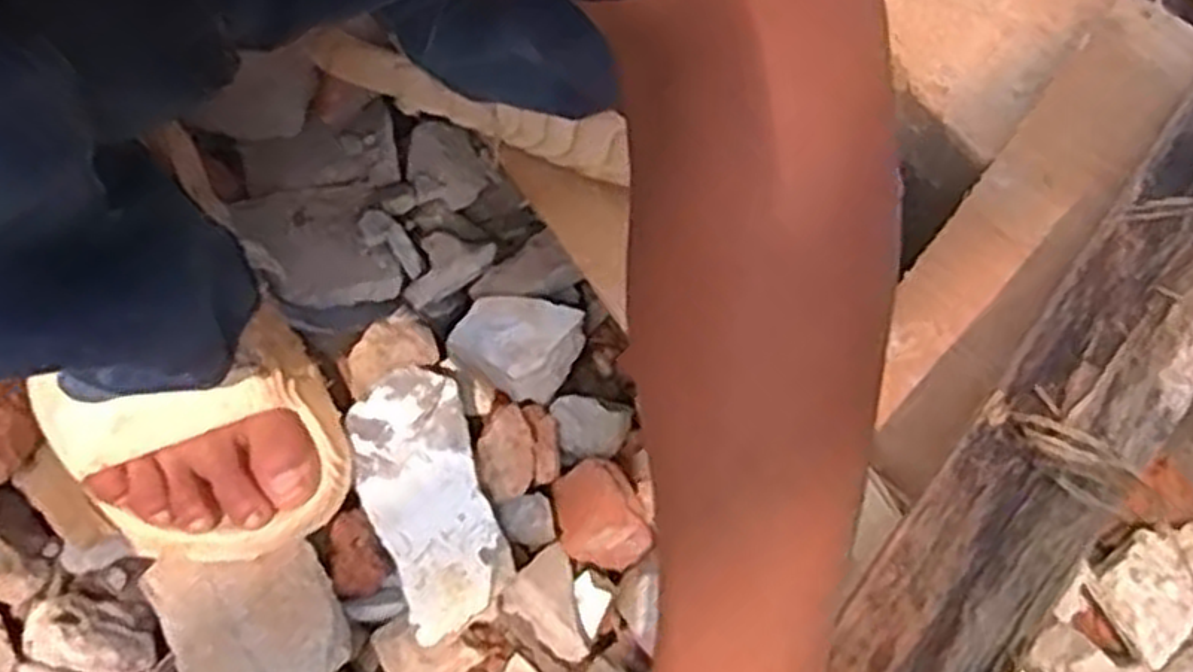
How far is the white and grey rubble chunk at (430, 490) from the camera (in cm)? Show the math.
Edge pixels: (387, 374), (467, 627)
Real span ~ 13.9 cm
Span in the image = sqrt((467 - 387)**2 + (627 - 374)**2) = 265 px
Focal length ~ 1030 px
Distance = focal length * real span / span in the image = 1030 * 13.9 / 265 = 54.0 cm
